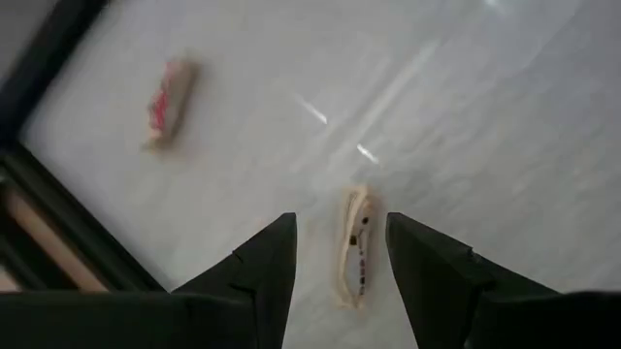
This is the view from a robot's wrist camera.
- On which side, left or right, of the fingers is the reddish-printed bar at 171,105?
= left
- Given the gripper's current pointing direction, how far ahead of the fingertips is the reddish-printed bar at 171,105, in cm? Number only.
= 13.1
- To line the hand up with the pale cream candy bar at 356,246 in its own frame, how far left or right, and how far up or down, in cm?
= right: 1.7 and down: 5.5
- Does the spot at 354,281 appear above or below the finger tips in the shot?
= below
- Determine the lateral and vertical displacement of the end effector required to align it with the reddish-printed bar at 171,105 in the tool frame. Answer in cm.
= left: 11.2 and up: 2.8
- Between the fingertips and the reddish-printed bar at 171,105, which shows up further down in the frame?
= the fingertips
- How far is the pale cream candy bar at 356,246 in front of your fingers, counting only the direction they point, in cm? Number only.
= 7.8
